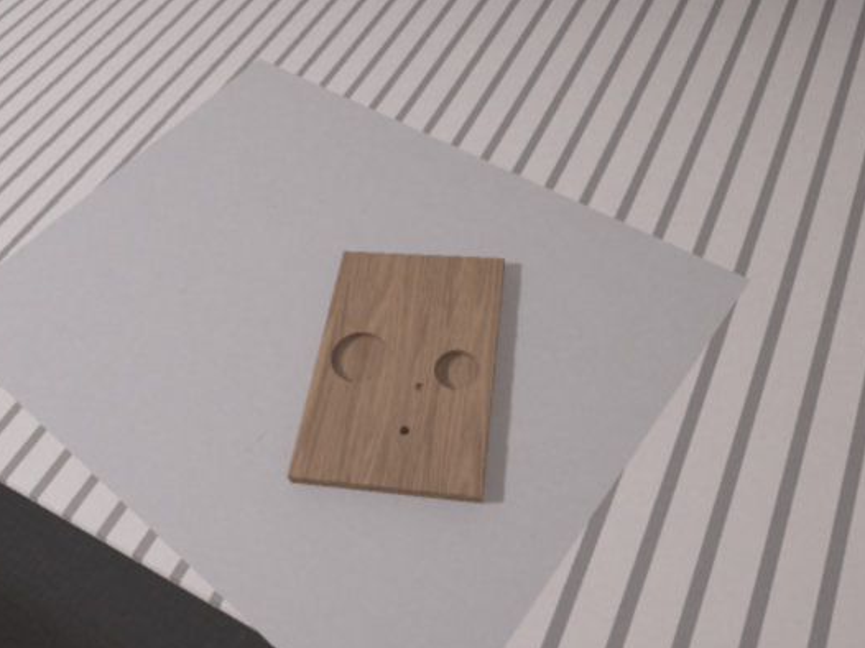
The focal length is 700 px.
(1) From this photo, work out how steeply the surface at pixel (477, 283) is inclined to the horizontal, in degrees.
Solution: around 0°
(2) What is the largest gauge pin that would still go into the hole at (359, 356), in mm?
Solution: around 37 millimetres
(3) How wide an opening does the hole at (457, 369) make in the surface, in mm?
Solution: around 28 millimetres
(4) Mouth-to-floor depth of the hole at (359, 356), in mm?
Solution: around 5 millimetres
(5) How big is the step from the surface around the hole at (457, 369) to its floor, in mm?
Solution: around 7 millimetres
